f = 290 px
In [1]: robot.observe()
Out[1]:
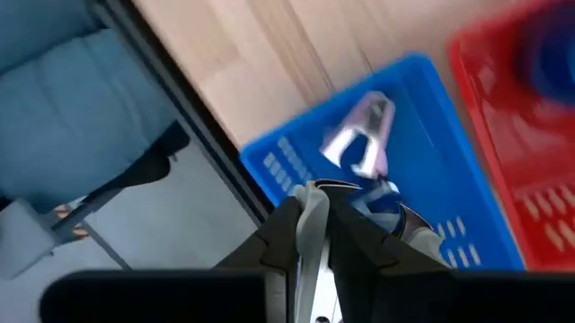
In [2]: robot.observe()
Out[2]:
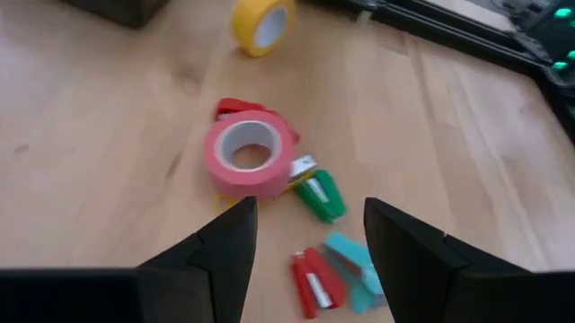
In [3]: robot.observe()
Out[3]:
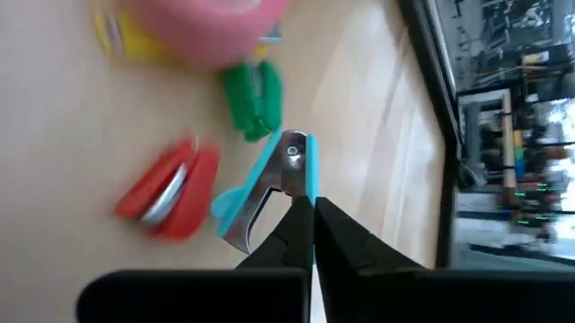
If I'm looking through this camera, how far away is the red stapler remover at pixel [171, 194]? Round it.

10 centimeters

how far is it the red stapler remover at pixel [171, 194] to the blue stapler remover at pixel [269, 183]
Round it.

4 centimeters

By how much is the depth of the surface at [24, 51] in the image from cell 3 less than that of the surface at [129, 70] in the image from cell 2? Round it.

15 centimeters

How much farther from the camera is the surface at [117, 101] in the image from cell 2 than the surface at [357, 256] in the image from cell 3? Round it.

15 centimeters

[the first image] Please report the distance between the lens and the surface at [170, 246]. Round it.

166 centimeters

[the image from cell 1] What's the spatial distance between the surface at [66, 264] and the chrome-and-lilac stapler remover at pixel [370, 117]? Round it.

260 centimeters

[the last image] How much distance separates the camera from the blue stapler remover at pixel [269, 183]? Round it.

12 centimeters

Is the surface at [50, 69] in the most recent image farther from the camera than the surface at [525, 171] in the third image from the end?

Nope

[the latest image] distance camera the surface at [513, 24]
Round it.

302 centimeters

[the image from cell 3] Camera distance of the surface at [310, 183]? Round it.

12 centimeters

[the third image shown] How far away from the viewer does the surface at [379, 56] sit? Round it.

29 centimeters

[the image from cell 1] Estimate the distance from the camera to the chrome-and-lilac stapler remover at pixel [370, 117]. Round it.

18 centimeters

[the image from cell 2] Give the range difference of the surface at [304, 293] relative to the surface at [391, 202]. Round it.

-7 centimeters

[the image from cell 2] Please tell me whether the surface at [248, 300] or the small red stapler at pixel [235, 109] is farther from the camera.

The small red stapler at pixel [235, 109]

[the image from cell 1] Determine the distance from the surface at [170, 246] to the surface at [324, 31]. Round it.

172 centimeters

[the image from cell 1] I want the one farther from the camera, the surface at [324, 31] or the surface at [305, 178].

The surface at [305, 178]

